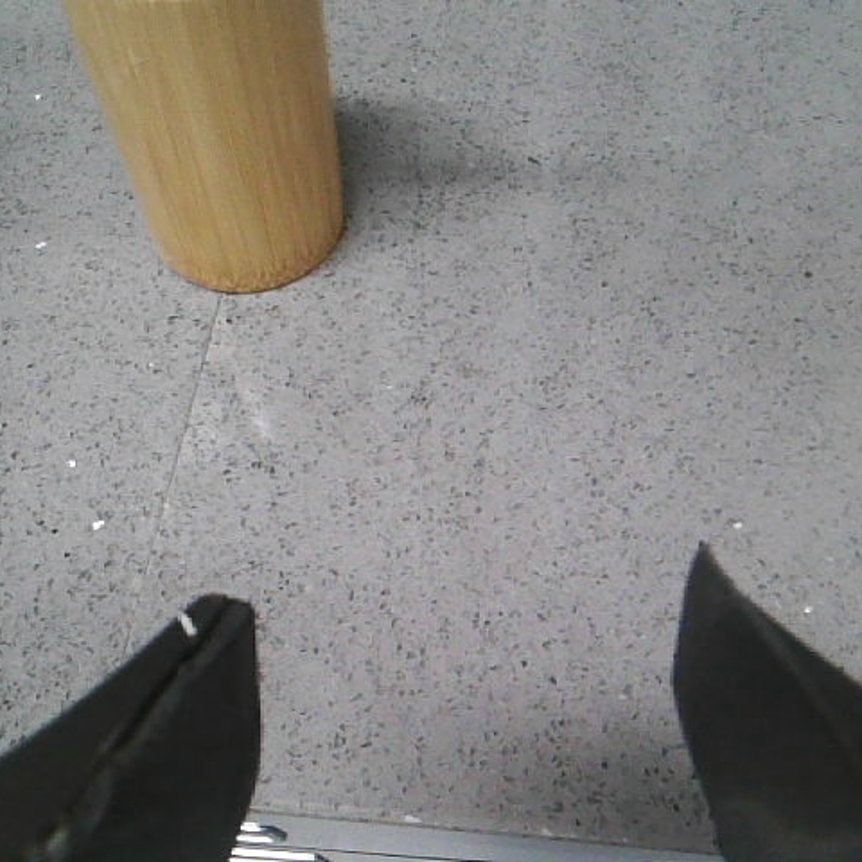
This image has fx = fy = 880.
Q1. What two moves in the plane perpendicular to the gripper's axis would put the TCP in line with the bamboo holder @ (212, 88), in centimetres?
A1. You'd move 7.5 cm left and 6.7 cm up.

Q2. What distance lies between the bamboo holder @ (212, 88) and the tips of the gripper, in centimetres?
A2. Around 21.4 cm, I'd say.

